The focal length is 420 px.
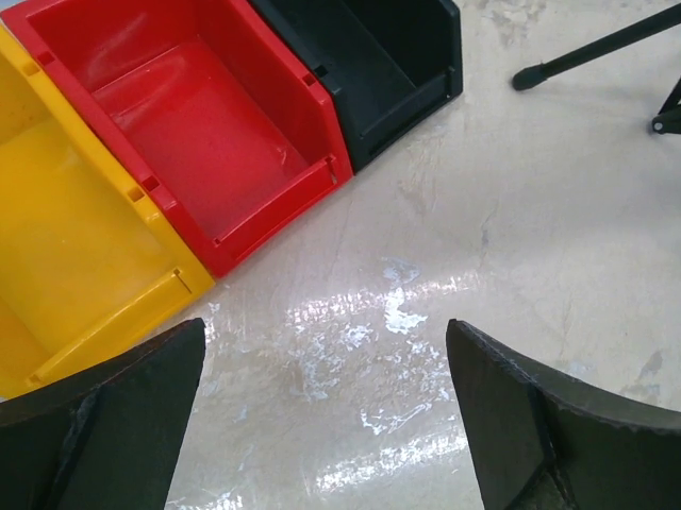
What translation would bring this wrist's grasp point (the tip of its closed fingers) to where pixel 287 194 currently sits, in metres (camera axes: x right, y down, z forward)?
(-0.031, -0.066, 0.125)

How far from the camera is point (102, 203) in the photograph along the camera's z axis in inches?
11.35

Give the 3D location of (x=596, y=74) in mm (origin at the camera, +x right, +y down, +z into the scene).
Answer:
(248, -183, 408)

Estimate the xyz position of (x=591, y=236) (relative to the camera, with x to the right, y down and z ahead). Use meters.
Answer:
(0.220, -0.020, 0.371)

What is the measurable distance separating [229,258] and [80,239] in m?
0.11

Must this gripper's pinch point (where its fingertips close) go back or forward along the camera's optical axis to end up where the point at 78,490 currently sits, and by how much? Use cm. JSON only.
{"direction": "back", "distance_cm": 7.2}

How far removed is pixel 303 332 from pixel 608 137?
344 millimetres

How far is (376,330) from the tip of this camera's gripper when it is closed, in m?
0.17

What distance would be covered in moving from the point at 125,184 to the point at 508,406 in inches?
8.47

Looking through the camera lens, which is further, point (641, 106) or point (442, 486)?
point (641, 106)

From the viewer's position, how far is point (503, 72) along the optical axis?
0.38m

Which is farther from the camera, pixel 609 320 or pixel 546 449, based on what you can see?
pixel 609 320

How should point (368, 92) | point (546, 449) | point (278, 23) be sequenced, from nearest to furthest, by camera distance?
point (546, 449), point (278, 23), point (368, 92)

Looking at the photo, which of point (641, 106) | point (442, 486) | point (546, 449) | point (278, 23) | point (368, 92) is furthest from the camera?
point (641, 106)

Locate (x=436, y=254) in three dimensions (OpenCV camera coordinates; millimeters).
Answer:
(72, -3, 336)

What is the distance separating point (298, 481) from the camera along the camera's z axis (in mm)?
284

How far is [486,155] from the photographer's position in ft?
1.19

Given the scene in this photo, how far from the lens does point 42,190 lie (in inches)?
11.10

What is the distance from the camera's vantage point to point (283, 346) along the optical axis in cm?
29.8

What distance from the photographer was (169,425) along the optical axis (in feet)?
0.38

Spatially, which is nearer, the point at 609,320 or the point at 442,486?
the point at 442,486

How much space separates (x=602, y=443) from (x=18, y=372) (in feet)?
1.02

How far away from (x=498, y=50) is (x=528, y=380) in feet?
1.27

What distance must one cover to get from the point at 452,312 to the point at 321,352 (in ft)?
0.36

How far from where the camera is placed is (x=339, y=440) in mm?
295

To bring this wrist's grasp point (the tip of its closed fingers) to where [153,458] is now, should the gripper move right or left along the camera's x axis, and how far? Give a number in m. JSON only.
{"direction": "left", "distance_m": 0.042}

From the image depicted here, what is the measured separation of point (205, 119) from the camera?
0.31 meters
